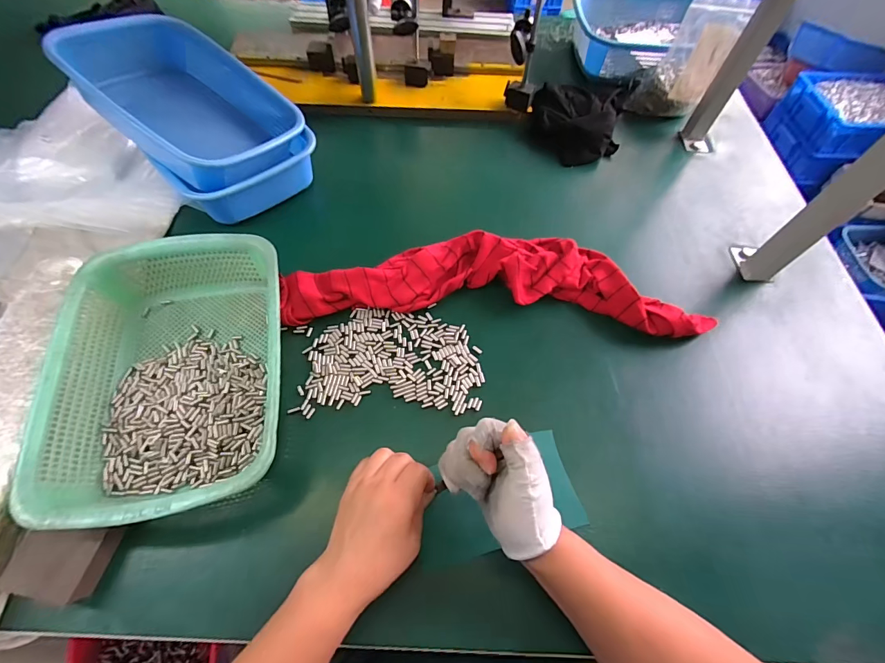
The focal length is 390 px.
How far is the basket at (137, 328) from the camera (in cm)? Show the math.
Edge pixels: (146, 241), (146, 520)
True size: about 30.1 cm
Apparent size = 520 - 241 = 279 px
Distance = focal length * true size / apparent size = 390 * 30.1 / 279 = 42.1 cm
